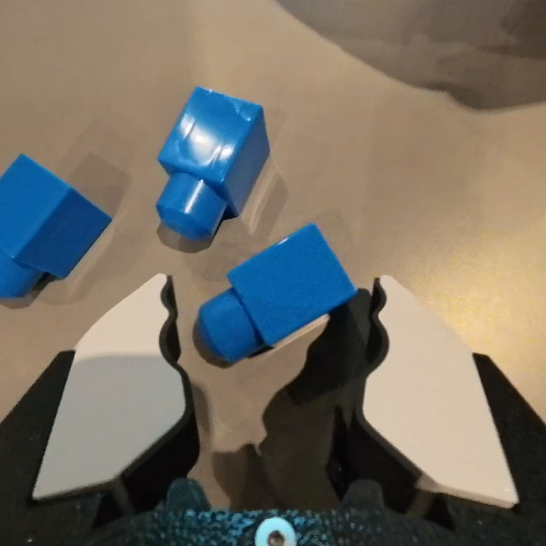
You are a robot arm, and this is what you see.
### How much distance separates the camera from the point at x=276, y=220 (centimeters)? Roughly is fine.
17 centimeters

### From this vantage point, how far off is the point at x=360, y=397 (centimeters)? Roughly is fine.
8 centimeters

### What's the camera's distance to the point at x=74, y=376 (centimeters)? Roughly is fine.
8 centimeters

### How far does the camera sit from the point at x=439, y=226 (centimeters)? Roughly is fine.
16 centimeters

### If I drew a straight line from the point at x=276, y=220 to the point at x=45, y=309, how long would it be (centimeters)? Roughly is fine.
12 centimeters

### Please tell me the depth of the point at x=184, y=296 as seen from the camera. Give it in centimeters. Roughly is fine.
16 centimeters

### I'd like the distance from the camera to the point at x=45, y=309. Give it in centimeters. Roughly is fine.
17 centimeters

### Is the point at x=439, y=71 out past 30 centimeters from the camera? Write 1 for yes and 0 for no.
0

